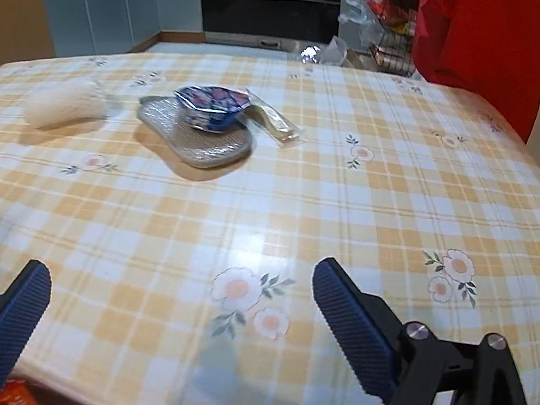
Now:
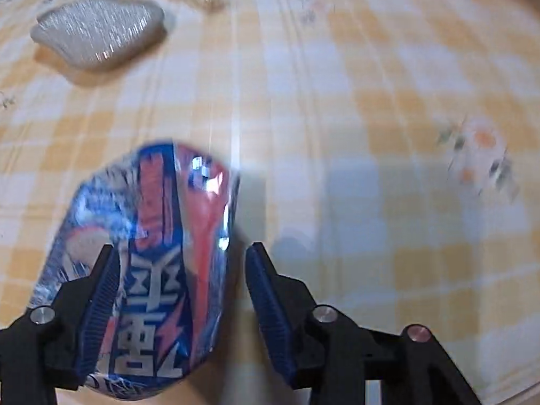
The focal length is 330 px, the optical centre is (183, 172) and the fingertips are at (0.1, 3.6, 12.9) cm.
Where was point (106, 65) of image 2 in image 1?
[204, 166]
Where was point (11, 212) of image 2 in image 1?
[116, 257]
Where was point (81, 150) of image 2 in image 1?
[181, 227]
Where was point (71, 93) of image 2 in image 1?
[171, 178]
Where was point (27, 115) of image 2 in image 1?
[131, 185]
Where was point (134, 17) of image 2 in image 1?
[232, 135]
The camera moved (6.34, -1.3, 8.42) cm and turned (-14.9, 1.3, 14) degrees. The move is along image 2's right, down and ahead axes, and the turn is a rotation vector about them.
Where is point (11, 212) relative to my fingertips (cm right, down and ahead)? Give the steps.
In image 1: (116, 257)
Lens distortion: too large to triangulate
Estimated depth ≈ 20.1 cm
Right of the camera ≈ -11.7 cm
Down from the camera ≈ 2.8 cm
From the fingertips = (right, down, depth) − fingertips = (-11.7, 2.8, 20.1) − (0.1, 3.6, 12.9) = (-11.8, -0.8, 7.2) cm
Between the fingers? no
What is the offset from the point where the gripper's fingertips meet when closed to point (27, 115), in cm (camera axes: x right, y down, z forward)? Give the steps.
In image 1: (131, 185)
Lens distortion: too large to triangulate
Estimated depth ≈ 25.5 cm
Right of the camera ≈ -13.2 cm
Down from the camera ≈ -4.8 cm
From the fingertips = (right, down, depth) − fingertips = (-13.2, -4.8, 25.5) − (0.1, 3.6, 12.9) = (-13.3, -8.4, 12.6) cm
Between the fingers? no
